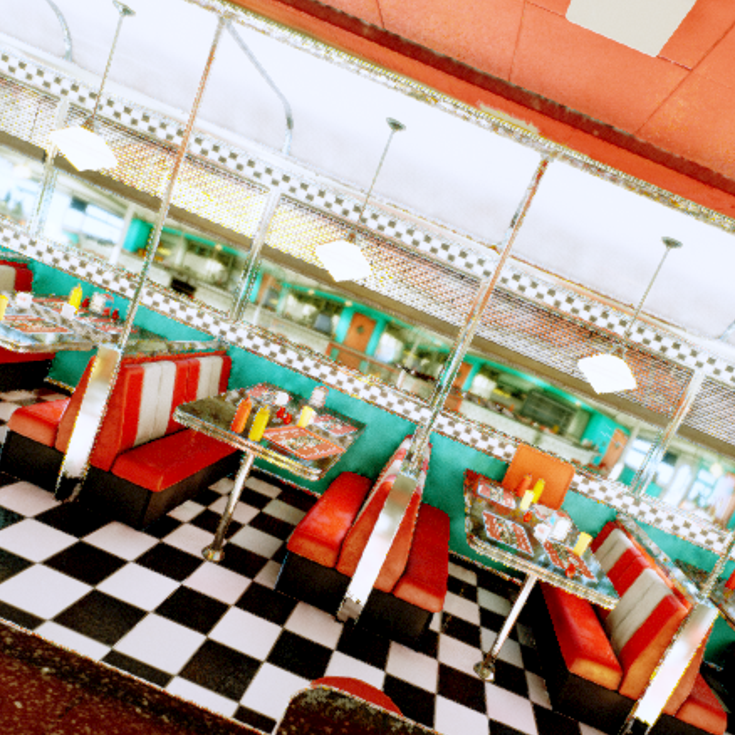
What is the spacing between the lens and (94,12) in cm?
449

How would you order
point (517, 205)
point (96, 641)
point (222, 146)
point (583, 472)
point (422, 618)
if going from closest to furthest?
point (96, 641), point (422, 618), point (517, 205), point (583, 472), point (222, 146)

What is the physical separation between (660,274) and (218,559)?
396 centimetres

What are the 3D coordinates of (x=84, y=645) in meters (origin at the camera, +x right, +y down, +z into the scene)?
(-1.32, 1.32, 2.54)

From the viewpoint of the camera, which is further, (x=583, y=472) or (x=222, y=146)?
(x=222, y=146)

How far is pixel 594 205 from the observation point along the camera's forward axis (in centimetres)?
352

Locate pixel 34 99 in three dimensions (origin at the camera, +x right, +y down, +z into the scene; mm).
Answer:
(-2867, -2292, 5238)

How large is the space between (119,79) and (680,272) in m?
4.89

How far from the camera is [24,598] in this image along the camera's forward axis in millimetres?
2709

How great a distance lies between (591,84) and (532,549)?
261 cm

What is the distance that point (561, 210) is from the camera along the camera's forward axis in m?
3.96

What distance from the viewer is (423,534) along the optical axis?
410 centimetres

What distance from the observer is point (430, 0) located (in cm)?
240

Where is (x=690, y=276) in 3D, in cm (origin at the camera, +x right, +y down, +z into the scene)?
(252, -70, 405)

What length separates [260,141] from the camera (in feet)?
15.9

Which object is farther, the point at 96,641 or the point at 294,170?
the point at 294,170

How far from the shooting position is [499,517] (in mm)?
3738

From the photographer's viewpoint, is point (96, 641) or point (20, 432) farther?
point (20, 432)

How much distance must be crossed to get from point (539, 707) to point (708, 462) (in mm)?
2697

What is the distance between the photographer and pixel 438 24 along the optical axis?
254 cm

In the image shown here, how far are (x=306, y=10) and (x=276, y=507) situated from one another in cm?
354

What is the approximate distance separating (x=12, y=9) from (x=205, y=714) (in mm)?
5969

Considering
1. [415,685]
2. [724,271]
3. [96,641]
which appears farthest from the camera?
[724,271]
